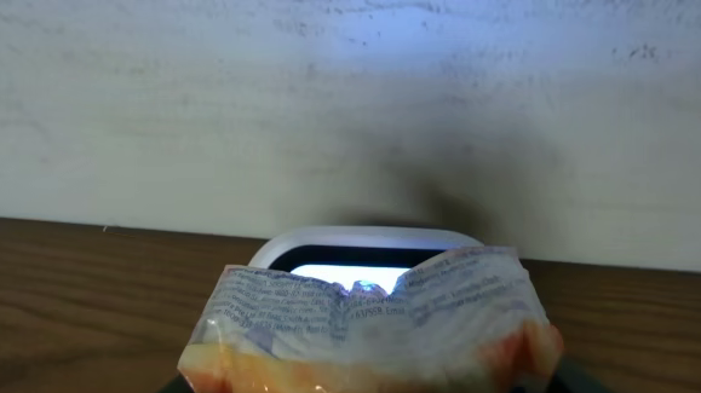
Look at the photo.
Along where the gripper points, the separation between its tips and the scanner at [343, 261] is 4 centimeters.
